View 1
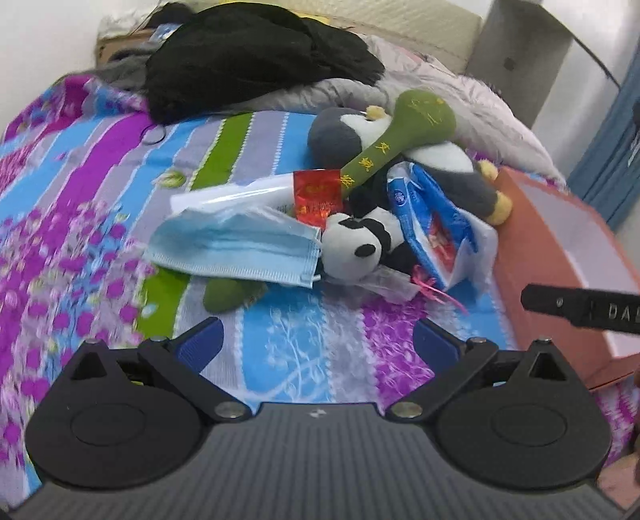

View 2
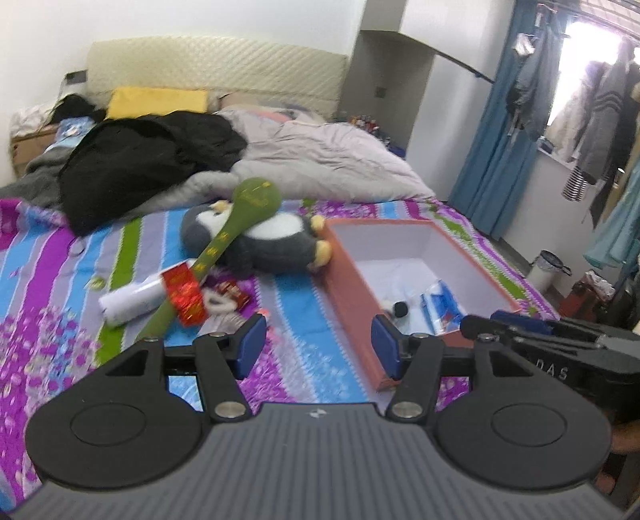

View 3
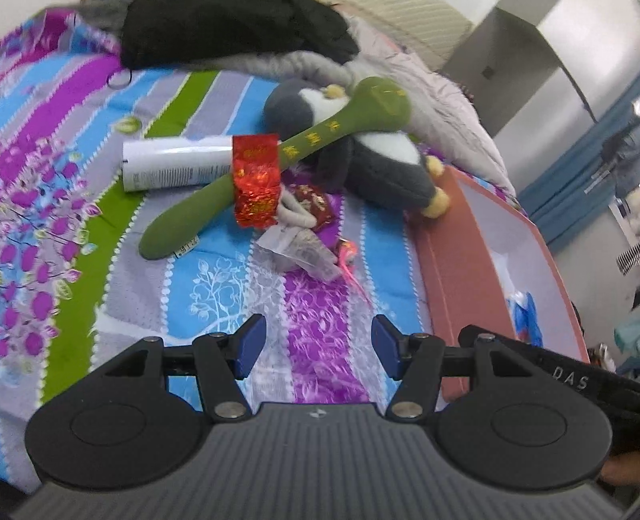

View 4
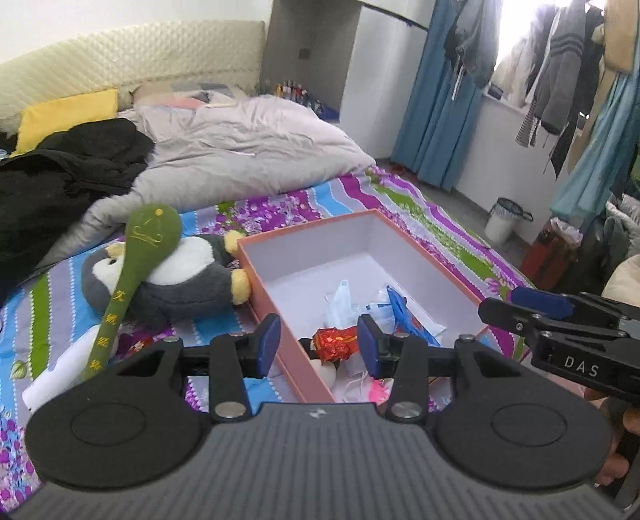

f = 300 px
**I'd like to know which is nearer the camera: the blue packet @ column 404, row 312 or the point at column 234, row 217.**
the blue packet @ column 404, row 312

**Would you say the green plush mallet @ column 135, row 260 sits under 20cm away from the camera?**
no

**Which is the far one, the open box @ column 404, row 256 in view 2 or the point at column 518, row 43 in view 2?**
the point at column 518, row 43 in view 2

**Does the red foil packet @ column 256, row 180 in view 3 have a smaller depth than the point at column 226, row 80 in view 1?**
yes

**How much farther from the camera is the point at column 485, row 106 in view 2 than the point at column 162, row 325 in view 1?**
184.6cm

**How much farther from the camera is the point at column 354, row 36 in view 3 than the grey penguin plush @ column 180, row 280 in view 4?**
39.5cm

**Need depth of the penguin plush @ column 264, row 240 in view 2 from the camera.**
around 57.2cm

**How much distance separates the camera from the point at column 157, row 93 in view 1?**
around 44.9cm

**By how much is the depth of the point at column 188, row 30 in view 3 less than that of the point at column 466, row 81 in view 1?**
66.3cm

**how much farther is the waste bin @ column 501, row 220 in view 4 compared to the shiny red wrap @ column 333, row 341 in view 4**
around 146.5cm

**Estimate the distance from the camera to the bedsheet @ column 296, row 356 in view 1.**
around 25.7cm

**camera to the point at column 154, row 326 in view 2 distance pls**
around 41.2cm

